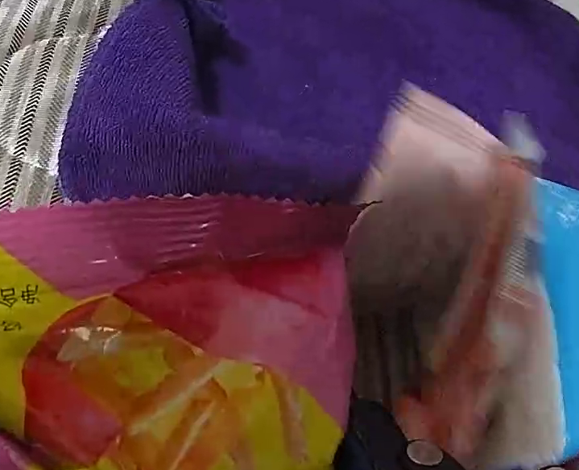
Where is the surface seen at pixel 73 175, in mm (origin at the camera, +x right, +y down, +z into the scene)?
(-62, -17, 134)

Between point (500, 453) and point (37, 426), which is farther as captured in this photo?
point (500, 453)

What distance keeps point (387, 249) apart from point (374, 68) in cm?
13.3

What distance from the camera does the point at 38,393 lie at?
69mm

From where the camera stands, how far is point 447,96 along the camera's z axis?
24.3 centimetres

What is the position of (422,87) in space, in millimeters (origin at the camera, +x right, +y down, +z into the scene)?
(70, -72, 237)

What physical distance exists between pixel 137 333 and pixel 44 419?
21 mm

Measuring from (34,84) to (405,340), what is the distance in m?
0.161

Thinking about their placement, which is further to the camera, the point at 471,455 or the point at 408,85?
the point at 408,85

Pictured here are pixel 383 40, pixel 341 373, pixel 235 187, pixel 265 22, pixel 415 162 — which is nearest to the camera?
pixel 341 373

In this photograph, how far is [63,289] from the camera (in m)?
0.074

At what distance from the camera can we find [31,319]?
2.78 inches

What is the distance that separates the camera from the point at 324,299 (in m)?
0.093

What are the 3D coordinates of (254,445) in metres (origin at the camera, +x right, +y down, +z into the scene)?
(-0.004, 0.034, 0.076)

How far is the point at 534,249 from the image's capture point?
4.83 inches

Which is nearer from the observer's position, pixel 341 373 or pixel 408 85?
pixel 341 373

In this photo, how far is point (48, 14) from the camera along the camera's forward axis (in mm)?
175

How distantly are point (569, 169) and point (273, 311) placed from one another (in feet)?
0.852

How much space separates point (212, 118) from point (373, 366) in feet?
0.303

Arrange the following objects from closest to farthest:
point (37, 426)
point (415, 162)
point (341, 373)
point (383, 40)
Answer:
point (37, 426)
point (341, 373)
point (415, 162)
point (383, 40)

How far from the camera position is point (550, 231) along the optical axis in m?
0.135

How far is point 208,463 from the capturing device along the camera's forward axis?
7.2cm

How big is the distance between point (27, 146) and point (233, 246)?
98 millimetres
